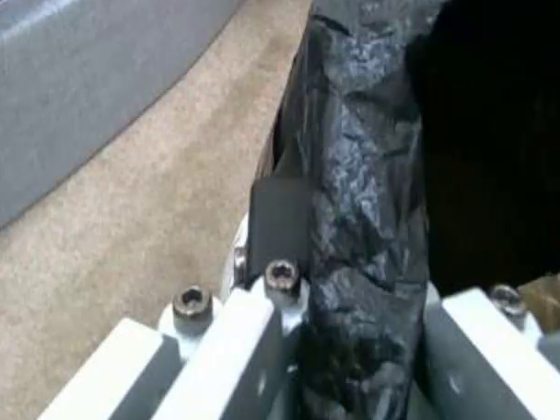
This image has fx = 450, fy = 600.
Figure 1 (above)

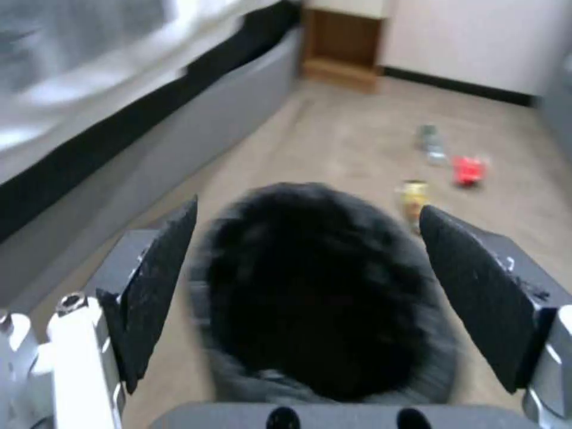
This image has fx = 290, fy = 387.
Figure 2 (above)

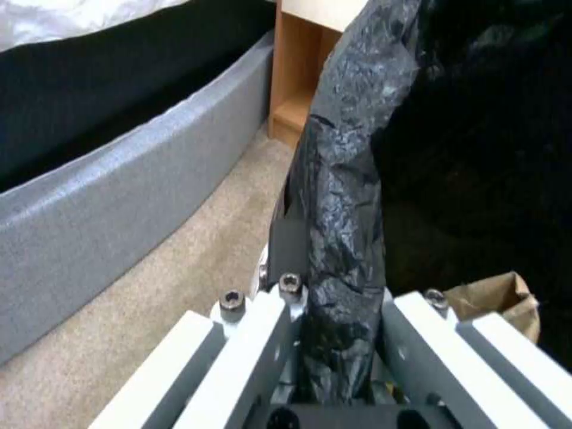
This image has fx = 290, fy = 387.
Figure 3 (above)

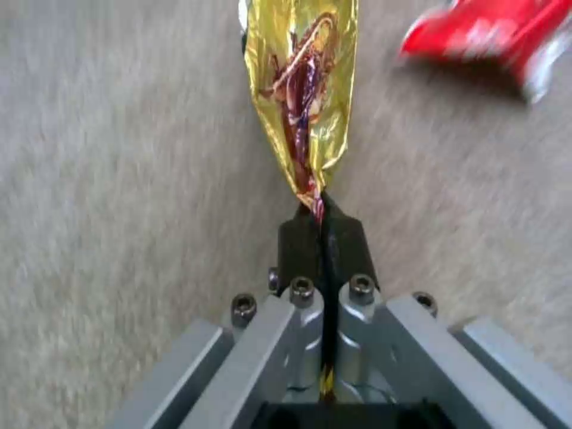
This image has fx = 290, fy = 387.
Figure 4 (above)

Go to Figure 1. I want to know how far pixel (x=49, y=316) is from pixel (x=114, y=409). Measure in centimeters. 47.8 centimeters
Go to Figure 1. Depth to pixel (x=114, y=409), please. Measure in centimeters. 7.1 centimeters
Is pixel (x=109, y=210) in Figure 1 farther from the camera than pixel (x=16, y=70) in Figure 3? yes
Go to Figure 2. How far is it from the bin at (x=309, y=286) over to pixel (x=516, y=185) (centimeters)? 99.5 centimeters
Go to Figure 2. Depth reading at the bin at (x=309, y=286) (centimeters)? 45.2 centimeters
